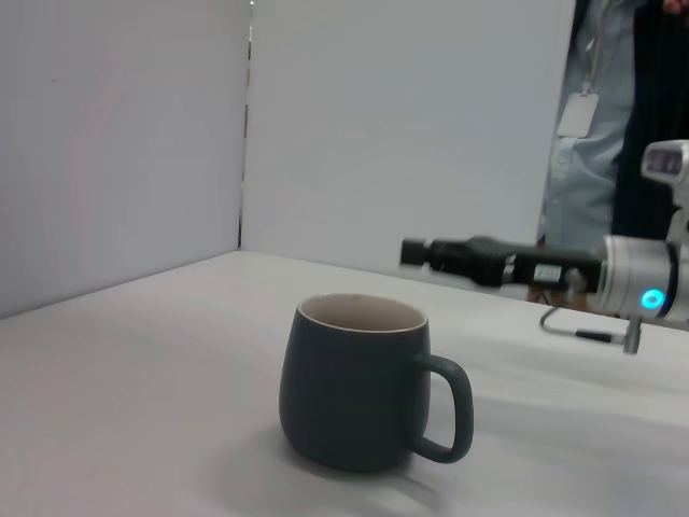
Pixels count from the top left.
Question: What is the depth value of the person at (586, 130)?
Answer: ~139.5 cm

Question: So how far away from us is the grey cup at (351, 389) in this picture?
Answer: ~37.1 cm

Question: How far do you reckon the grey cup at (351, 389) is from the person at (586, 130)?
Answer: ~119.9 cm

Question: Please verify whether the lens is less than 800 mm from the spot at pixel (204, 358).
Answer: yes

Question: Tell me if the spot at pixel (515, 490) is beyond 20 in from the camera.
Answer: no

